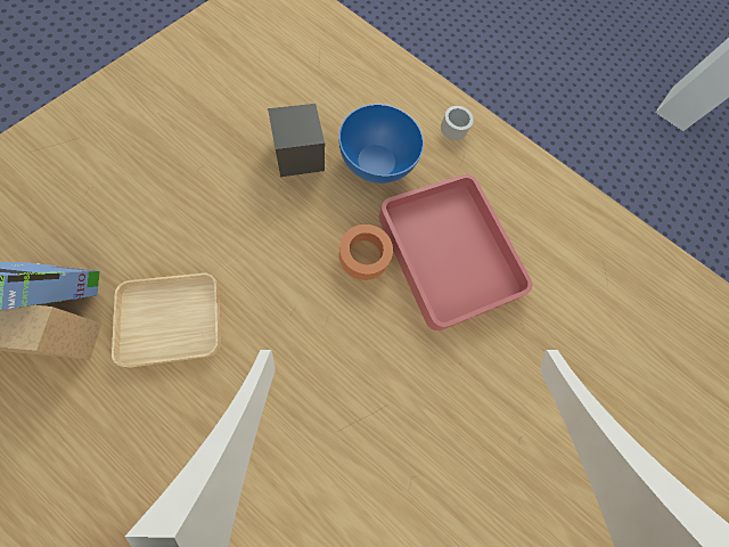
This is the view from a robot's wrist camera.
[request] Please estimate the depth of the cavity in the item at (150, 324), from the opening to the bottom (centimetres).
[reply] 0.9 cm
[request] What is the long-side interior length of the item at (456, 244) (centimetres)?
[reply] 12.7 cm
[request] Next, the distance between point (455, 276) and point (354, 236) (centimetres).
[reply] 10.5 cm
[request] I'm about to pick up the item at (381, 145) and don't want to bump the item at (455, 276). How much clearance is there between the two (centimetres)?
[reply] 1.4 cm
